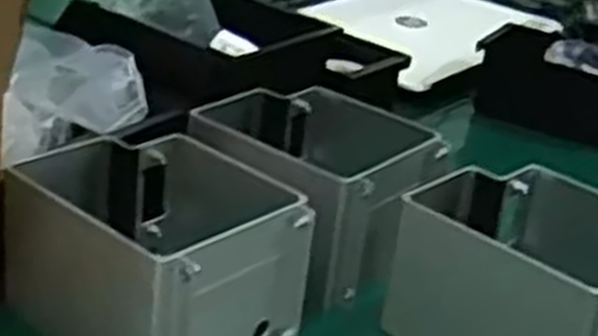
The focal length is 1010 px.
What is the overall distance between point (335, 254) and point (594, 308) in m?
0.186

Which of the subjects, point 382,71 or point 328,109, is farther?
point 382,71

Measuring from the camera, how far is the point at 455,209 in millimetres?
729

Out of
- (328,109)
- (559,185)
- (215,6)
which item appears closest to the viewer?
(559,185)

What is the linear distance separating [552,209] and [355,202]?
15.8 centimetres

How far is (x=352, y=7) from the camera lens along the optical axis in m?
1.302

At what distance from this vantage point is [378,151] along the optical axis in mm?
809

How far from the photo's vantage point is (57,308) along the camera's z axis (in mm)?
625

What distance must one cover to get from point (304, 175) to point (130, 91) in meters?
0.197

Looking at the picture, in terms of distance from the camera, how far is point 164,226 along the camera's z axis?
2.383 feet

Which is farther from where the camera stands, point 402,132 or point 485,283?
point 402,132

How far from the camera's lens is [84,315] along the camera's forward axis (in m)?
0.609

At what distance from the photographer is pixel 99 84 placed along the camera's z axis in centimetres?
79.9

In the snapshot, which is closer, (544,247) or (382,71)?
(544,247)

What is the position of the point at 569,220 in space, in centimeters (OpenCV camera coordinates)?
(19.6, 3.8, 73.2)

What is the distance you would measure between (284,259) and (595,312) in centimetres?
19.1

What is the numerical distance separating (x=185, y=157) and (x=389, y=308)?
0.608 feet

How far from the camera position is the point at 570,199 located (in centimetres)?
73.2

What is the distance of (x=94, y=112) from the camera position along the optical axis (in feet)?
2.616

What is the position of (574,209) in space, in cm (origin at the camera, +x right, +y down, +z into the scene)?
(20.0, 3.0, 73.0)

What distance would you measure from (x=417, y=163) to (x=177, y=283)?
0.826 ft

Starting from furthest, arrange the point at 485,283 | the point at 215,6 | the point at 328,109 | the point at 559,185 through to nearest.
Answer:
the point at 215,6 > the point at 328,109 > the point at 559,185 > the point at 485,283

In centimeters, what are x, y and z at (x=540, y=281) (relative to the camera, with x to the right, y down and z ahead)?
(14.6, 6.9, 61.0)
